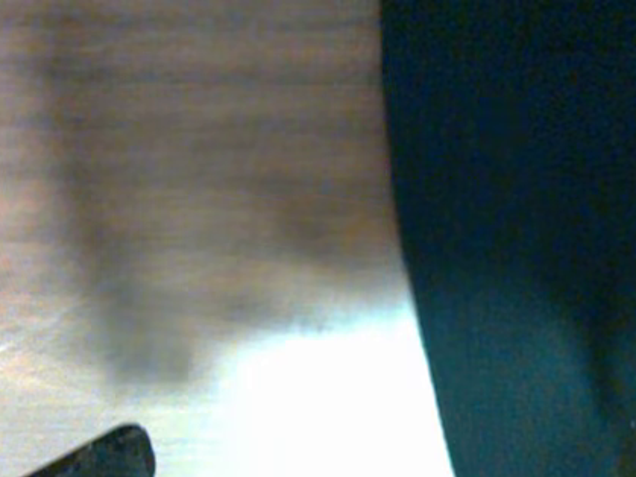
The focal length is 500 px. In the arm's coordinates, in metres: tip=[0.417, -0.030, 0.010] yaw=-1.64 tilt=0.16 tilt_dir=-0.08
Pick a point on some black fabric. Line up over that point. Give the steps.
Black fabric: at (589, 120)
Spot straight below the gripper: (381, 398)
Gap right in the picture ≈ 0.039 m
Gap up in the picture ≈ 0.061 m
Picture right, in the arm's axes = (cos(yaw), sin(yaw)) = (cos(-1.64), sin(-1.64)) = (-0.069, -0.998)
Picture up, in the arm's axes = (-sin(yaw), cos(yaw)) = (0.998, -0.069)
Move = gap right * picture right + gap up * picture up = 0.039 * (-0.069, -0.998) + 0.061 * (0.998, -0.069) = (0.058, -0.043) m
Goal = tip + move = (0.417, -0.030) + (0.058, -0.043) = (0.475, -0.073) m
Distance to move = sqrt(0.058^2 + (-0.043)^2) = 0.072 m
Lined up already (within 0.02 m)? 0.072 >= 0.02, so no
